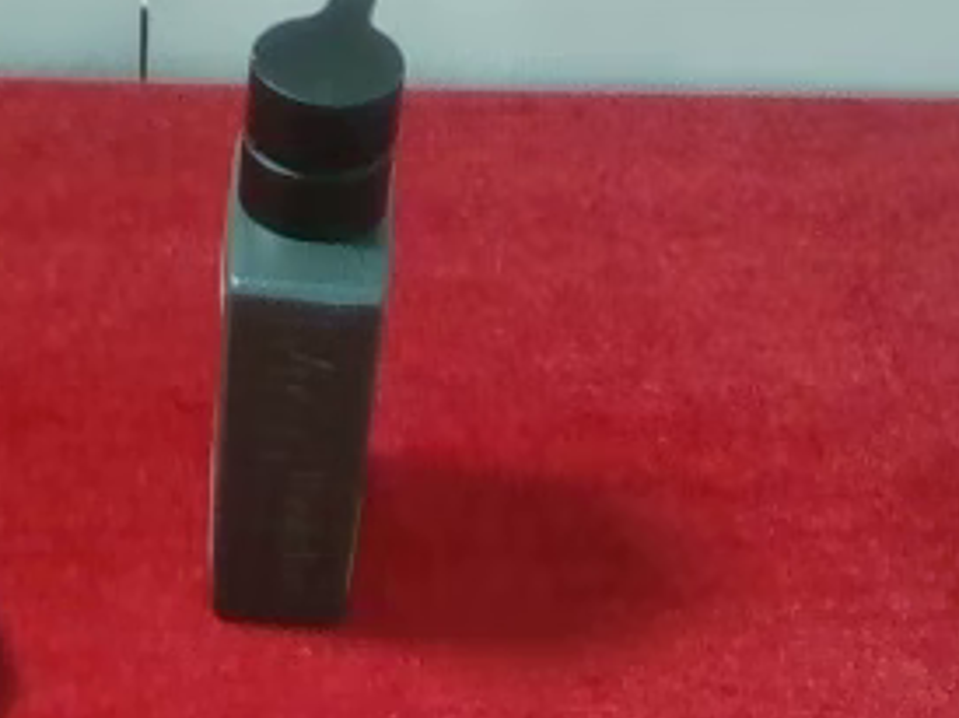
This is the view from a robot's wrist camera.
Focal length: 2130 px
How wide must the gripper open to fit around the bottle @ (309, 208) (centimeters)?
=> It measures about 3.3 cm.
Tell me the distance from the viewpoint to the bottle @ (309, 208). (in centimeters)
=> 44.4 cm.
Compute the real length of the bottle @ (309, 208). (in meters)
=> Looks like 0.144 m.
